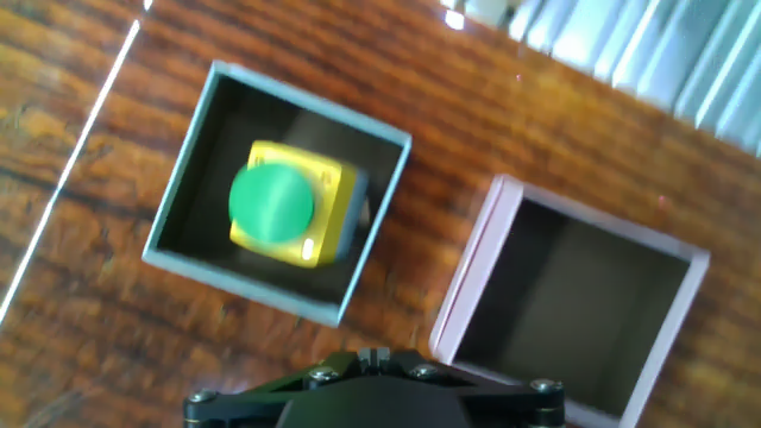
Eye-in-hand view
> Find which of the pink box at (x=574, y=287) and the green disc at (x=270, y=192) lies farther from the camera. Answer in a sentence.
Of the pink box at (x=574, y=287) and the green disc at (x=270, y=192), the one farther from the camera is the pink box.
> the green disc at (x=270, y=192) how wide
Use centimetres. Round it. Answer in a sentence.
To fit around the green disc at (x=270, y=192), the fingers should spread 5 centimeters.
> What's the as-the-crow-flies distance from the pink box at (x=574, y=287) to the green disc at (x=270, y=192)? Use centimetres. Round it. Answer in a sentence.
The estimated distance from the green disc at (x=270, y=192) to the pink box at (x=574, y=287) is 26 centimeters.
